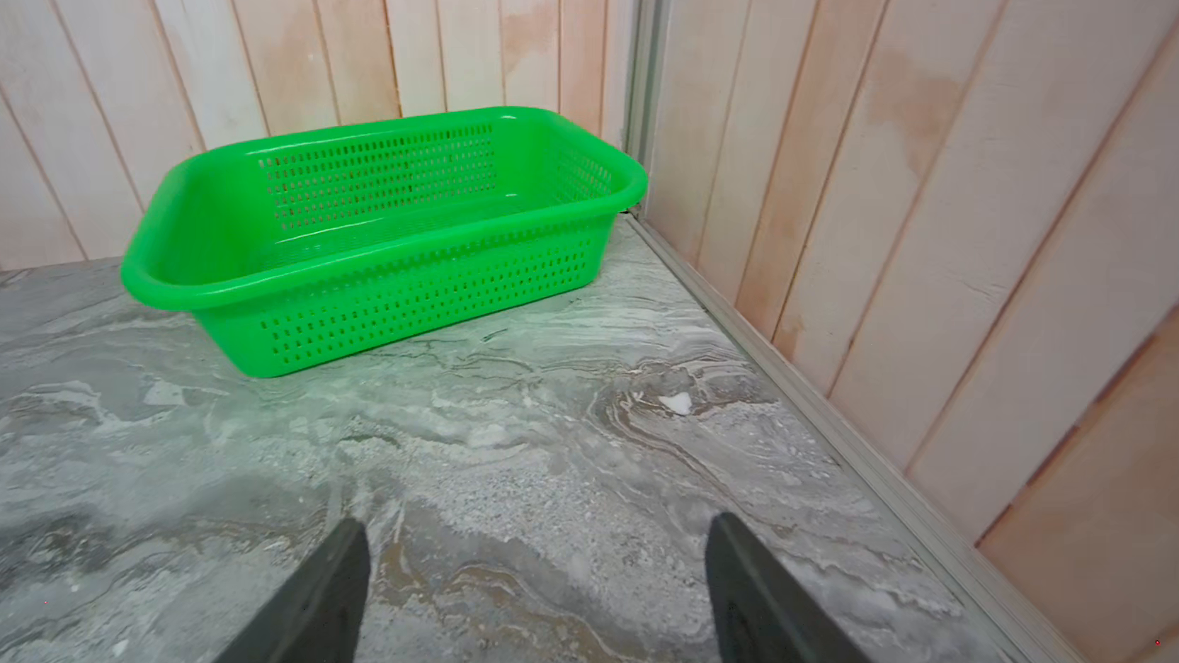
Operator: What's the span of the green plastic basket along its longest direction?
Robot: 358 millimeters
